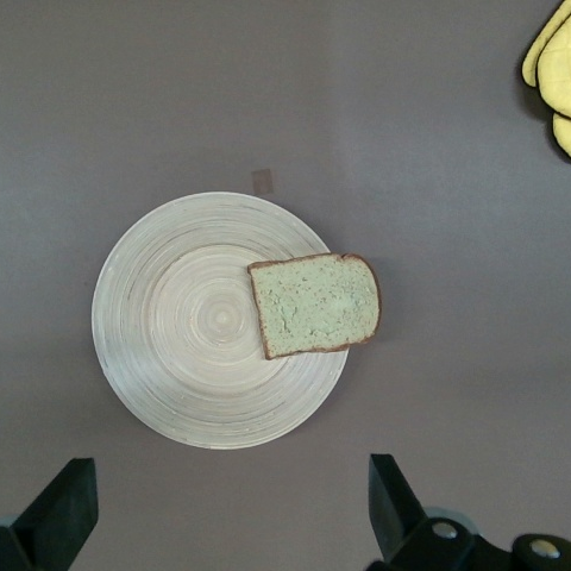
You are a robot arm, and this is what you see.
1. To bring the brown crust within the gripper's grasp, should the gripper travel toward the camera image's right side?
yes
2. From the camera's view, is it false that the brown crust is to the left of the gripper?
yes
